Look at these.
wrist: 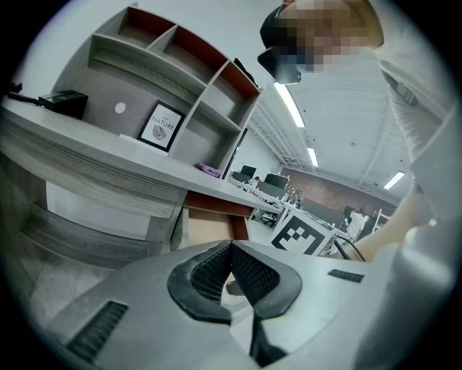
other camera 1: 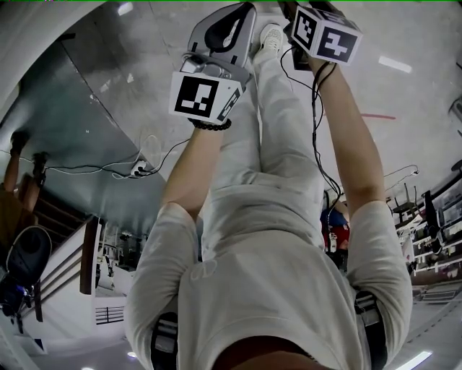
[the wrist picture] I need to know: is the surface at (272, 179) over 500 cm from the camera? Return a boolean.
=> false
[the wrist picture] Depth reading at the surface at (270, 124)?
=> 290 cm
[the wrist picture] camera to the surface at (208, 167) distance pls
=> 49 cm
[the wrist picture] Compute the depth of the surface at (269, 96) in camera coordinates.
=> 203 cm
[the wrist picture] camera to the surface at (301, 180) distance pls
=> 458 cm
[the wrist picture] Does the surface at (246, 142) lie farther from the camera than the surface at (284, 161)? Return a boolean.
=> false
